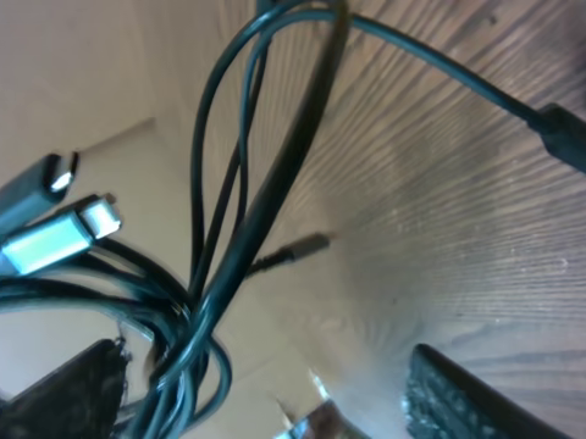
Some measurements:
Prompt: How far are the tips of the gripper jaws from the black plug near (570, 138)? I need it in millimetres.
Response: approx 108 mm

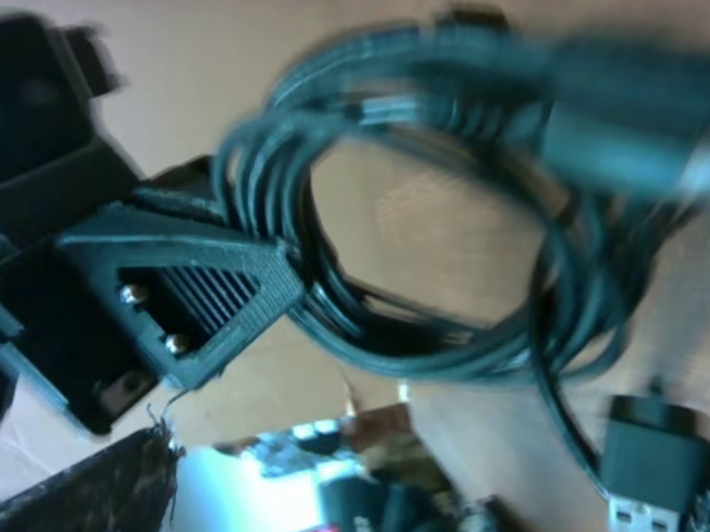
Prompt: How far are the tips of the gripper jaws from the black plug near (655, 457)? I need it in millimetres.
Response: approx 40 mm

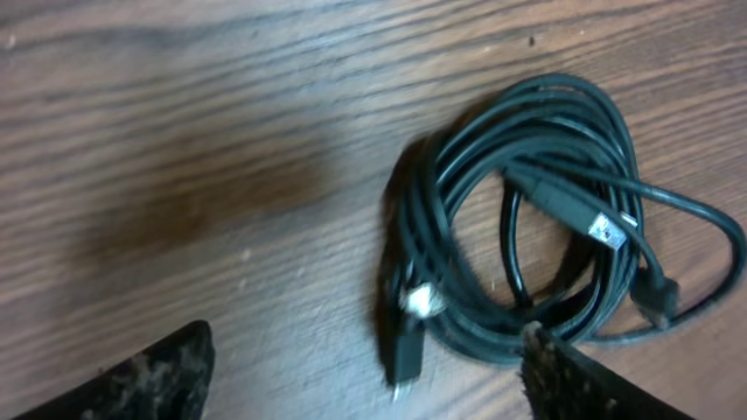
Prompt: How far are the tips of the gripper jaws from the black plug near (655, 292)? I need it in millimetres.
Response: approx 125 mm

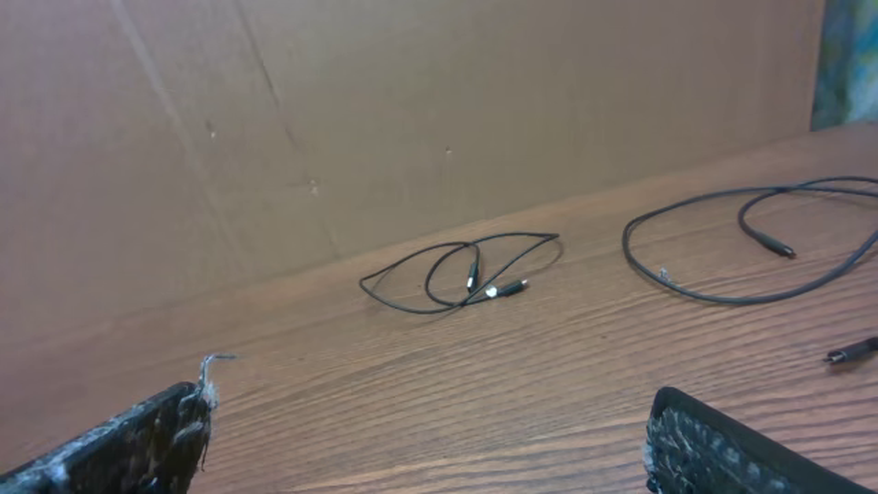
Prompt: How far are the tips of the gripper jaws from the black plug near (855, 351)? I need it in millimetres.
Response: approx 328 mm

